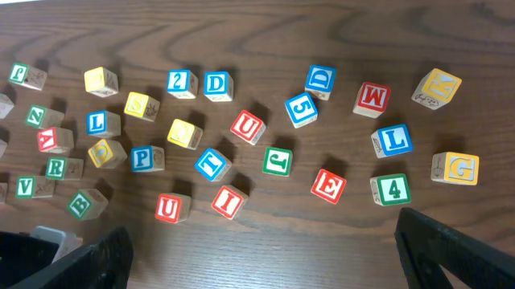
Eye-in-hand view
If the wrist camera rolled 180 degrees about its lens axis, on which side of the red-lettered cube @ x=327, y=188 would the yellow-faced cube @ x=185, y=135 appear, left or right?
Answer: right
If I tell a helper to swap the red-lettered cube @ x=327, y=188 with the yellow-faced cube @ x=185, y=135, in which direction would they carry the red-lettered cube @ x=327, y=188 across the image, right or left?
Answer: left
